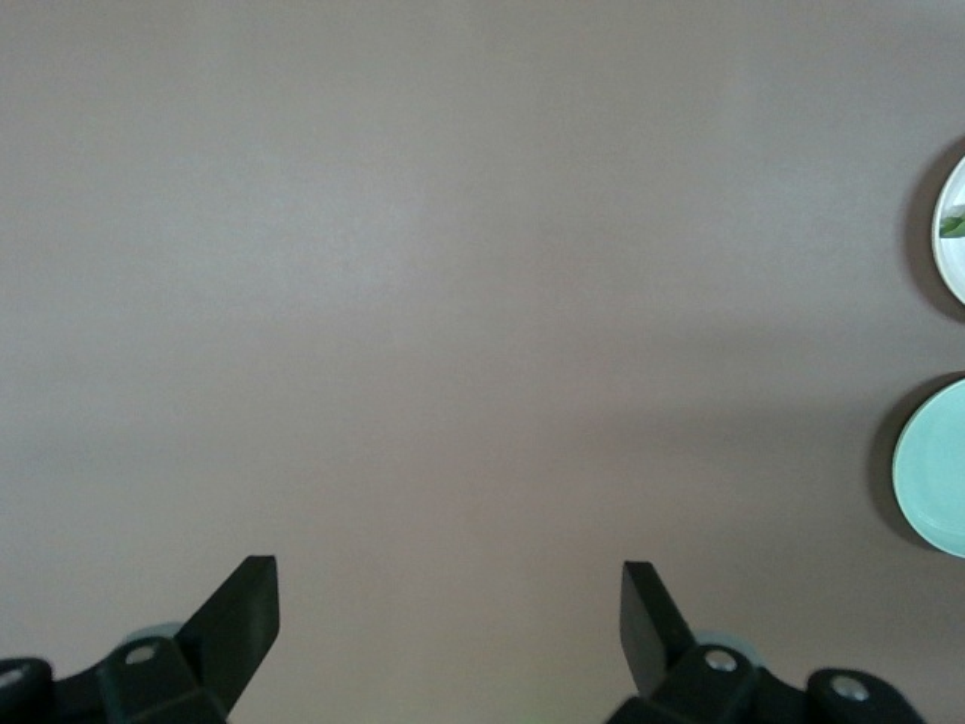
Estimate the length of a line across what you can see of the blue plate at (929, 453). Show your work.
Actual size ~ 15.0 cm
Edge pixels: (928, 398), (928, 542)
Size in the image = 542 - 398 = 144 px
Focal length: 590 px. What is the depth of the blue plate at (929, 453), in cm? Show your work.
Distance = focal length * actual size / size in the image = 590 * 15.0 / 144 = 61.5 cm
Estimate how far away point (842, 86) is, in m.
0.56
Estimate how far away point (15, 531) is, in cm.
67.4
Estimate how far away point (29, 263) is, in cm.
62.6
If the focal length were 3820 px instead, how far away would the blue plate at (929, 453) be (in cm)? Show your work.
Distance = focal length * actual size / size in the image = 3820 * 15.0 / 144 = 397.9 cm
